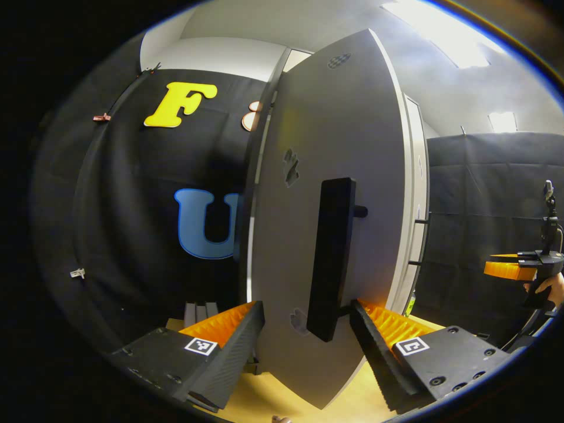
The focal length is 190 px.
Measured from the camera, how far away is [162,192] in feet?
1.989

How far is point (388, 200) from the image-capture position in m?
0.126

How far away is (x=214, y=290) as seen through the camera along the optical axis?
0.679 meters

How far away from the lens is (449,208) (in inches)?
40.05

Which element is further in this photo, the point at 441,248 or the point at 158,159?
the point at 441,248

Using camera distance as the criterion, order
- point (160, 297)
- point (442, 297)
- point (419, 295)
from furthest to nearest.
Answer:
1. point (419, 295)
2. point (442, 297)
3. point (160, 297)

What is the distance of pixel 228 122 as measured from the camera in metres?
0.737

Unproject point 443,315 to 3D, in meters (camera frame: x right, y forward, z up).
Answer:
(1.242, 0.832, -0.956)

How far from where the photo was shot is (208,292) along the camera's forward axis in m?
0.666

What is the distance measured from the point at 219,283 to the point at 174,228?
0.307 metres

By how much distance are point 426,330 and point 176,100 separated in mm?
1021

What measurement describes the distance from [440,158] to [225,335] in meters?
1.756

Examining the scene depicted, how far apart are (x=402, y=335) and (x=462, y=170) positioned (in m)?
1.609

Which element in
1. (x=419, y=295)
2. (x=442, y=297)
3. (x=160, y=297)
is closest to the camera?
(x=160, y=297)

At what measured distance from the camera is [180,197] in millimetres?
644

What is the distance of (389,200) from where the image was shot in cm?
12.4

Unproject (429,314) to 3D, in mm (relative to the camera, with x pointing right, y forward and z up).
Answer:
(1181, 959, -977)

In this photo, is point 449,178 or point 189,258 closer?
point 189,258

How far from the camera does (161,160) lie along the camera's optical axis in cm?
60.1

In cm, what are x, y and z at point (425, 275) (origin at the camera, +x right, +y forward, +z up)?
(114.2, 111.5, -59.5)

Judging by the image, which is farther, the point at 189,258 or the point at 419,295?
the point at 419,295

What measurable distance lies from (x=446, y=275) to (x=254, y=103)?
1837 millimetres

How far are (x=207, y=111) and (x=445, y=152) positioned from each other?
1704 mm
